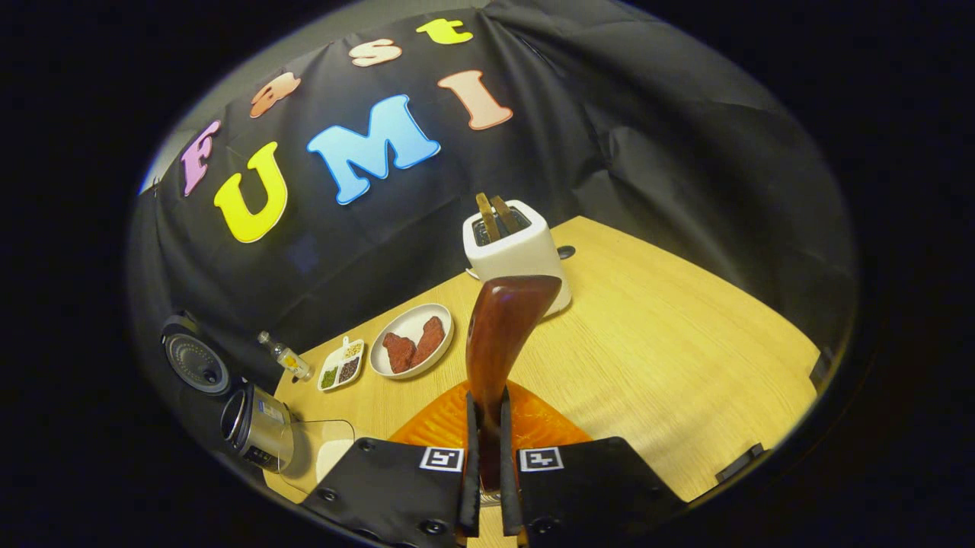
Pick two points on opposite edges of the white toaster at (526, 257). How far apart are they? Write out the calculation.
True span: about 11.5 cm
Edge pixels: (479, 278), (554, 246)
Apparent span = sqrt((554 - 479)^2 + (278 - 246)^2) = 82 px
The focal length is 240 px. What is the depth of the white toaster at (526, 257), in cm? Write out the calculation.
Depth = focal length * true span / apparent span = 240 * 11.5 / 82 = 33.7 cm
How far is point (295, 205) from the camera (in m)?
0.547
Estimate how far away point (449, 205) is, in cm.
72.5
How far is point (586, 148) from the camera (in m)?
0.701
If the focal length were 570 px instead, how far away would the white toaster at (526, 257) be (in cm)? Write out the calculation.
Depth = focal length * true span / apparent span = 570 * 11.5 / 82 = 79.9 cm
